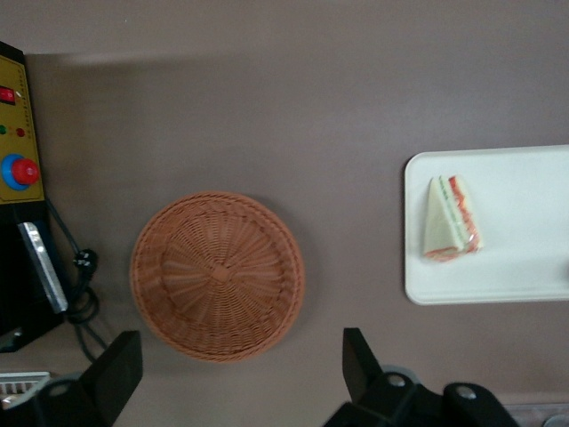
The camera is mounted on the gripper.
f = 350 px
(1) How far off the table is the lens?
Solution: 607 mm
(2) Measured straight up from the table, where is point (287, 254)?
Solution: 42 mm
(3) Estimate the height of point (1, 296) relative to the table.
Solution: 137 mm
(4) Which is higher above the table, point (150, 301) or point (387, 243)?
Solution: point (150, 301)
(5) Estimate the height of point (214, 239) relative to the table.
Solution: 15 mm
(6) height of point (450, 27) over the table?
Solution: 0 mm
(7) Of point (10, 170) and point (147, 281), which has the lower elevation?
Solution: point (147, 281)
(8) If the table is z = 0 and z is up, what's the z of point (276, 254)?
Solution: 16 mm
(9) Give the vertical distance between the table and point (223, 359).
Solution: 52 mm
